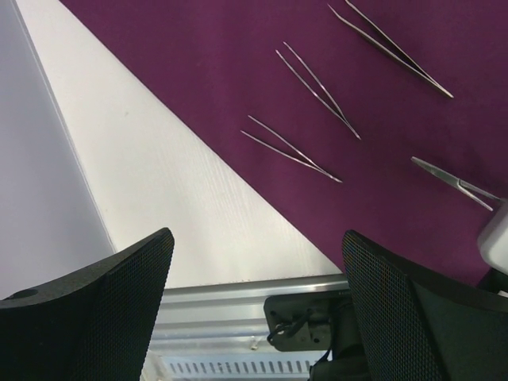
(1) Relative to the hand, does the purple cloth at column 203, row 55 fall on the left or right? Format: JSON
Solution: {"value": "left"}
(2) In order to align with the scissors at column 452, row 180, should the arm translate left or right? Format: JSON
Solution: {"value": "right"}
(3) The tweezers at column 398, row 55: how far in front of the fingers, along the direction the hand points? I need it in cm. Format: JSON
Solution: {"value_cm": 15.4}
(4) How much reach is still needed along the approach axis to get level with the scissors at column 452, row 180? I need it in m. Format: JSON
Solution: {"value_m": 0.097}
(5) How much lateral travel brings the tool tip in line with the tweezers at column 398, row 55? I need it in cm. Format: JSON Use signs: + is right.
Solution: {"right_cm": 10.8}
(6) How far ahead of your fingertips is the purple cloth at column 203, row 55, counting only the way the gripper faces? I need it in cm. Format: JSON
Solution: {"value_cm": 18.0}
